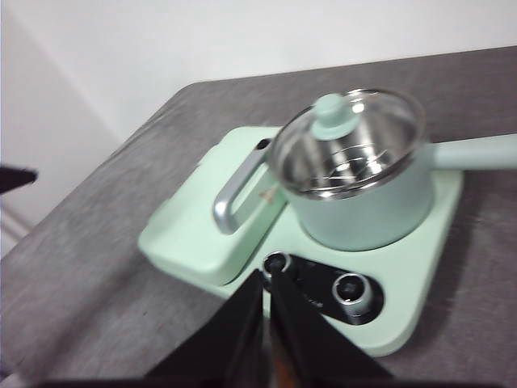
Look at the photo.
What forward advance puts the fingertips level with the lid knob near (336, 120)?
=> 24.1cm
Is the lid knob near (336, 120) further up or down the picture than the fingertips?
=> up
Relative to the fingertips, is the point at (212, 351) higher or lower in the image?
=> lower
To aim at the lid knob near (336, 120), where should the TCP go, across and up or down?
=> 6.7cm right and 1.1cm up
